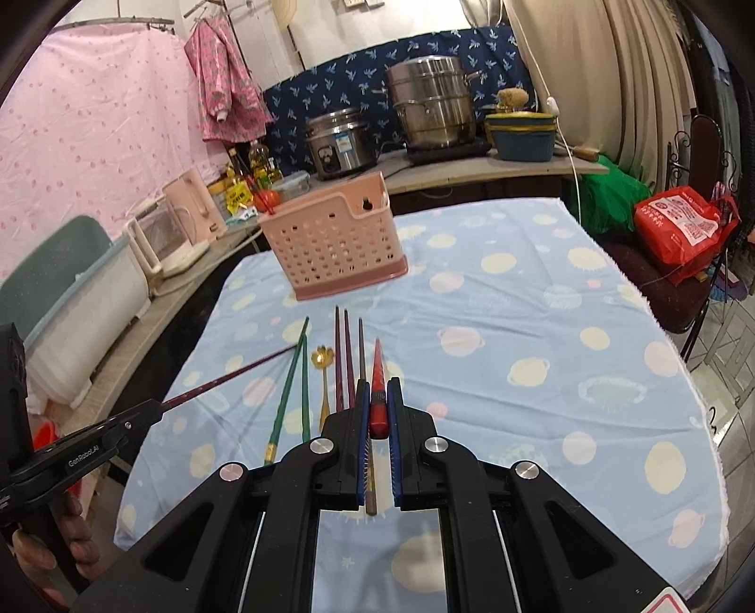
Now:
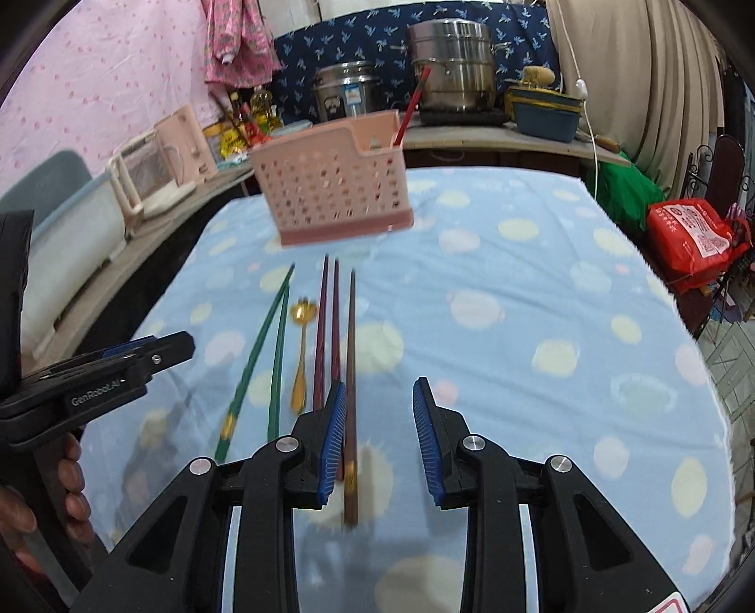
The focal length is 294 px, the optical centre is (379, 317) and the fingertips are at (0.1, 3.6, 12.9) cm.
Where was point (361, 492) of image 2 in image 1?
[377, 487]
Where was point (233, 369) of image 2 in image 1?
[269, 408]
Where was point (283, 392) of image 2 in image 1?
[312, 421]
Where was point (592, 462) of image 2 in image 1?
[562, 454]
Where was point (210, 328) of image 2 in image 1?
[244, 376]
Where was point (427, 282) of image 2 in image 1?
[421, 322]
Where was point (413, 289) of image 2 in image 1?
[410, 329]
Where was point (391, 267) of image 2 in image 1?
[391, 312]
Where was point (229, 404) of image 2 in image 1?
[269, 436]
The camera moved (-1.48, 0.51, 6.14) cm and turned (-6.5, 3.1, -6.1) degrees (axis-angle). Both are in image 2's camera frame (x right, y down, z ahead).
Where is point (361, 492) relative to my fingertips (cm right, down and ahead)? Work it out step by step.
Same point in image 1: (377, 487)
Lens distortion: too large to triangulate
Depth by eye ≈ 15.4 cm
Right of the camera ≈ -1.1 cm
Down from the camera ≈ 10.5 cm
Offset = (right, down, depth) - fingertips = (-1.1, 10.5, 15.4) - (0.1, 3.6, 12.9) = (-1.2, 6.9, 2.5) cm
Between the fingers? no
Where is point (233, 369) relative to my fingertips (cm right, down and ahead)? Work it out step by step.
Same point in image 1: (269, 408)
Lens distortion: too large to triangulate
Depth by eye ≈ 24.0 cm
Right of the camera ≈ -13.2 cm
Down from the camera ≈ 4.8 cm
Offset = (right, down, depth) - fingertips = (-13.2, 4.8, 24.0) - (0.1, 3.6, 12.9) = (-13.3, 1.2, 11.1) cm
Between the fingers? no
